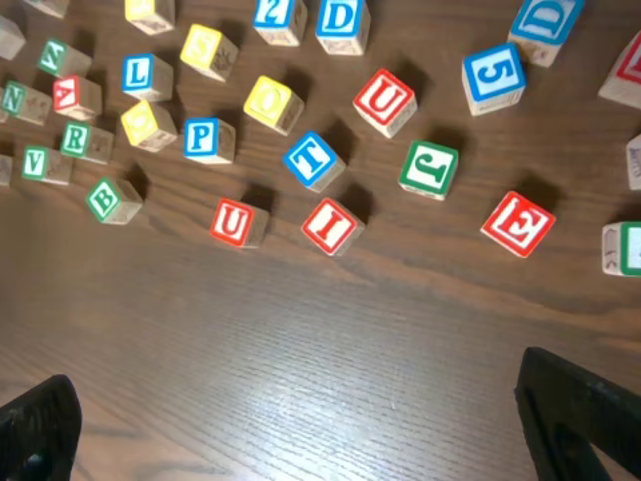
measured depth of the point at <130, 368> ... 38.1 cm
viewer distance to the point at <550, 209> ... 29.0 cm
distance camera to the point at <66, 340> ... 40.4 cm
foreground pick, the point at <46, 270> vs the point at <333, 86> ... the point at <333, 86>
dist the point at <338, 86> to the point at <537, 28> ... 13.3 cm
depth to the point at <338, 86> ... 33.2 cm
3D dist the point at <66, 340> to the point at <333, 86> ... 34.5 cm
